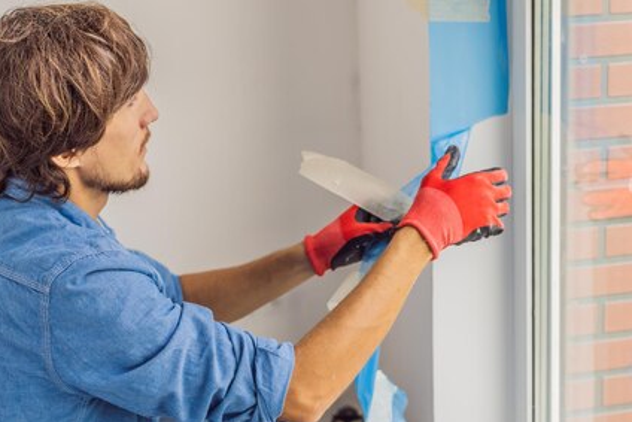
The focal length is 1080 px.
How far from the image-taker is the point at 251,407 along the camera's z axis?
4.52 feet

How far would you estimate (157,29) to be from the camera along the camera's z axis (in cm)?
200

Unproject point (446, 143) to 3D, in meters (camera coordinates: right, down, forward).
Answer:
(0.20, -0.10, 1.67)

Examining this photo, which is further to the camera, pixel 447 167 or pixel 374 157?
pixel 374 157

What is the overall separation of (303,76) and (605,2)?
0.72 meters

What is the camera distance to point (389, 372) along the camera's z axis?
2.16m

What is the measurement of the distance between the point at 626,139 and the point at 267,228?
0.83 metres

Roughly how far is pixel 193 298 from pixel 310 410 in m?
0.52

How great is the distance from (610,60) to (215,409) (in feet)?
2.34

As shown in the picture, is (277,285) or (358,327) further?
(277,285)

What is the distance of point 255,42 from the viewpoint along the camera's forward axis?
2.04 m

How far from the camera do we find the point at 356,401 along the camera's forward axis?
2.25m

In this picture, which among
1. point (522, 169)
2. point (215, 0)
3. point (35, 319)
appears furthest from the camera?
point (215, 0)

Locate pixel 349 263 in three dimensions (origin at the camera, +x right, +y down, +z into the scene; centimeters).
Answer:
(5, 8, 174)

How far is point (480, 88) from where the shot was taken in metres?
1.67

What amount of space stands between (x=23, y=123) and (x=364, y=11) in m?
0.79

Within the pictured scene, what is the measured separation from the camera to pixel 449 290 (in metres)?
1.76

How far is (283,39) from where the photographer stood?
2.05 m

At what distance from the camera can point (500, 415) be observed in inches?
72.3

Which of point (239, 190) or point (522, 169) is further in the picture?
point (239, 190)

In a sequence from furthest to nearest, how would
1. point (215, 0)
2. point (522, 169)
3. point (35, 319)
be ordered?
point (215, 0), point (522, 169), point (35, 319)

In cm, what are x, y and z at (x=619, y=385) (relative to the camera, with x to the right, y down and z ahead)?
(45, 26, 161)

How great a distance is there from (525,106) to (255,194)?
0.64m
